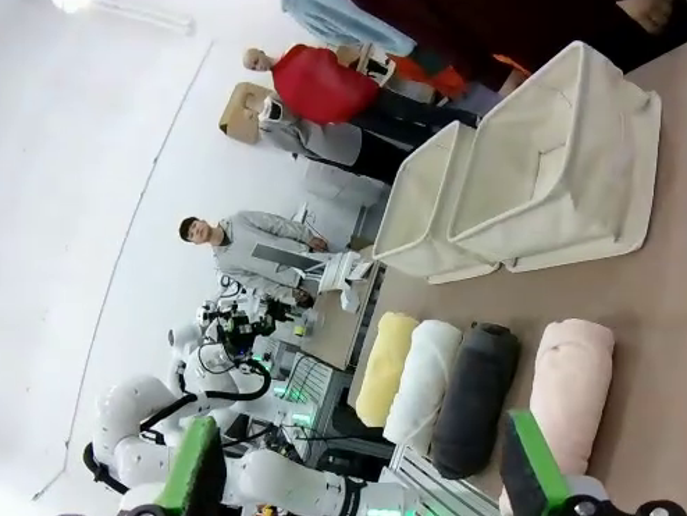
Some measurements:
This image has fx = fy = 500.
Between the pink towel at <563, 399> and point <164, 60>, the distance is 501 cm.
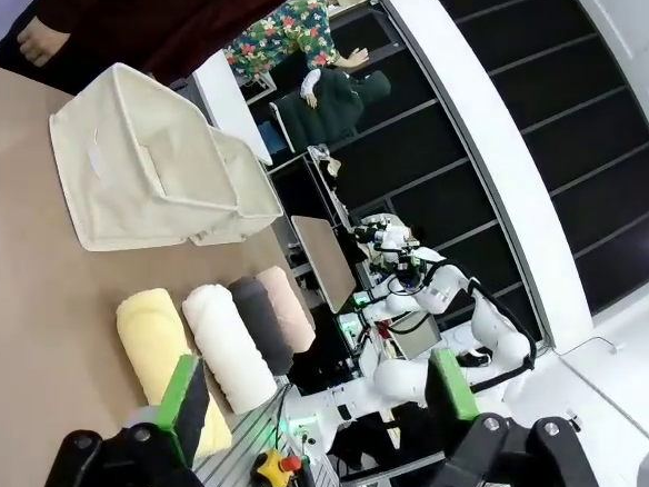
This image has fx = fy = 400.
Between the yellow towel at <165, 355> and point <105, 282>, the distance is 13 cm.
